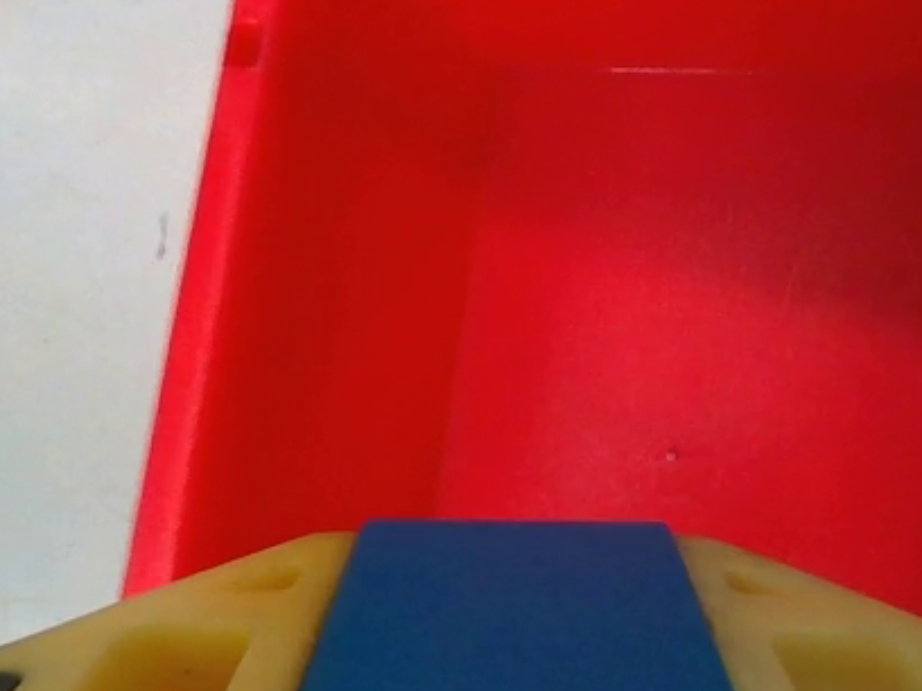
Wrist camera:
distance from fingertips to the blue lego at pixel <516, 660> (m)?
The blue lego at pixel <516, 660> is 0.03 meters away.
